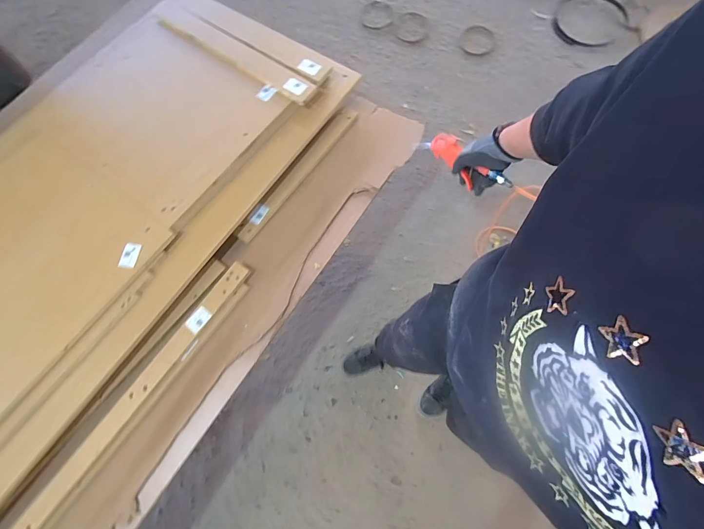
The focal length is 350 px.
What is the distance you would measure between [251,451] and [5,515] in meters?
0.70

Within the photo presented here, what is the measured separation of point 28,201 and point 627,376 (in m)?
1.29

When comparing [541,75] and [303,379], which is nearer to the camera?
[303,379]

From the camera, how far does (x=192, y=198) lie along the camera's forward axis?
3.106 ft

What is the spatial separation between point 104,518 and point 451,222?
1498 mm

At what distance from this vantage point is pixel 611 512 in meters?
0.24

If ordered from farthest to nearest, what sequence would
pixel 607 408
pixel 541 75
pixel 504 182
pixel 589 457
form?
1. pixel 541 75
2. pixel 504 182
3. pixel 589 457
4. pixel 607 408

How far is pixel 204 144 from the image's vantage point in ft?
3.36

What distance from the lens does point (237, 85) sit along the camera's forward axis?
3.509 ft

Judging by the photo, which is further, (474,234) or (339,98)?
(474,234)

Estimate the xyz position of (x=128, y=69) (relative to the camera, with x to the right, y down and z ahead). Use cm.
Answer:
(-71.5, -62.6, 113.4)

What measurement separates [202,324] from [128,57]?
923 millimetres

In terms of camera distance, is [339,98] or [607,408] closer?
[607,408]

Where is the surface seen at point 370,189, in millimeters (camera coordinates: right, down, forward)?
(54, -222, 1041)

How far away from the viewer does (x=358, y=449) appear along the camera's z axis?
4.367 ft

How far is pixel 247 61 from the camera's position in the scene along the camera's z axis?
3.511 feet

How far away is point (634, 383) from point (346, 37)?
7.362 ft

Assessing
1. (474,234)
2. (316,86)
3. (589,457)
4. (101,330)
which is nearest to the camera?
(589,457)

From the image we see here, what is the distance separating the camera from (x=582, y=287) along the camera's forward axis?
232 millimetres

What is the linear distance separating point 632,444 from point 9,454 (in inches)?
45.61

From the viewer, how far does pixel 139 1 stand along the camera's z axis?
1244 mm

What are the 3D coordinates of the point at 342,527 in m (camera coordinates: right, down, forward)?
(-0.035, 0.929, 1.248)

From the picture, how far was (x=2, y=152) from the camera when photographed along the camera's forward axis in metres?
1.00
